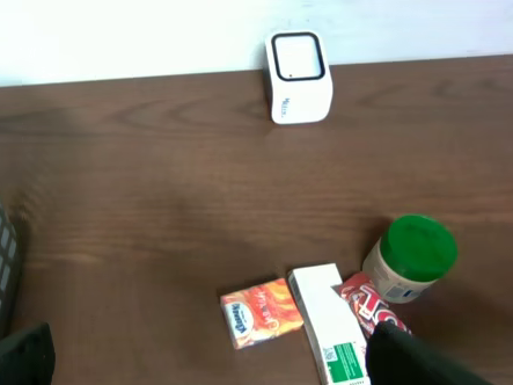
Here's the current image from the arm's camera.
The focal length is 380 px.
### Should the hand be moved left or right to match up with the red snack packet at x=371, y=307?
Right

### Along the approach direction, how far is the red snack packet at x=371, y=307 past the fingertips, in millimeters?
About 230mm

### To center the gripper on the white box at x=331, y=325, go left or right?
Right

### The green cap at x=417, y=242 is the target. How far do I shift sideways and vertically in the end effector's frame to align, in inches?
Right by 8.0in and down by 4.7in

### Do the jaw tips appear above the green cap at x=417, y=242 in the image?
No

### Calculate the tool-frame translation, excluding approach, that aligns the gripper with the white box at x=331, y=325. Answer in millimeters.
Right by 124mm and down by 202mm

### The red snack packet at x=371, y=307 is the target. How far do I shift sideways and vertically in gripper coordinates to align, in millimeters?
Right by 165mm and down by 188mm

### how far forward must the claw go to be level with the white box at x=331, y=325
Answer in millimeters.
About 220mm

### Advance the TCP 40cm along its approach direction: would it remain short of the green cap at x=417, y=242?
No

